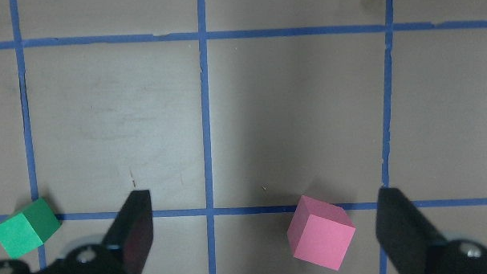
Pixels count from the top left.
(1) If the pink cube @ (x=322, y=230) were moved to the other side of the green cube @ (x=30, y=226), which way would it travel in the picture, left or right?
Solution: Left
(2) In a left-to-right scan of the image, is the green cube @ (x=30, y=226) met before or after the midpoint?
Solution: Before
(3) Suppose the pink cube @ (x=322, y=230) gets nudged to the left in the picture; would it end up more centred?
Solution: Yes
